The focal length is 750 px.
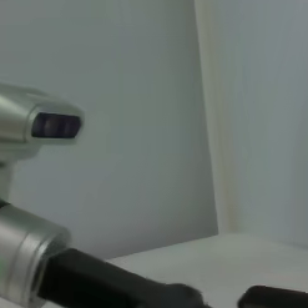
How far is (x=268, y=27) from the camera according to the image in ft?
2.829

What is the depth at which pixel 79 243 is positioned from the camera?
91.3cm

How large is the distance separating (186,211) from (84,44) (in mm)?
262

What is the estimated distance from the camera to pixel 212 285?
0.795 m

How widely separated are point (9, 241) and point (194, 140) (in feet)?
1.789

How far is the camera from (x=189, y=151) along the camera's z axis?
0.984 metres

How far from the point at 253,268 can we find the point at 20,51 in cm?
35.5

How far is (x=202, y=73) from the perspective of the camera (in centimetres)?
98.3

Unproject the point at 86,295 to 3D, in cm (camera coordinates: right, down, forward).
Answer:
(-4.1, 8.6, 45.8)

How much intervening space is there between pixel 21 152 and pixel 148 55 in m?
0.453

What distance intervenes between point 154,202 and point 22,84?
234 mm

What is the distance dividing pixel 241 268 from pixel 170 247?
0.486 ft

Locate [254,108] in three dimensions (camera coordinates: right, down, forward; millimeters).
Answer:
(121, -54, 915)

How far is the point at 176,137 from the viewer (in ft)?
3.186

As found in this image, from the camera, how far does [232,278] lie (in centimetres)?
80.9

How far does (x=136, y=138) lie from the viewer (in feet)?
3.083

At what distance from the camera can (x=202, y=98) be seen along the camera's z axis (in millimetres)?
987

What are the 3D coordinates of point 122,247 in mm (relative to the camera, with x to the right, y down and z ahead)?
(-39, 117, 946)
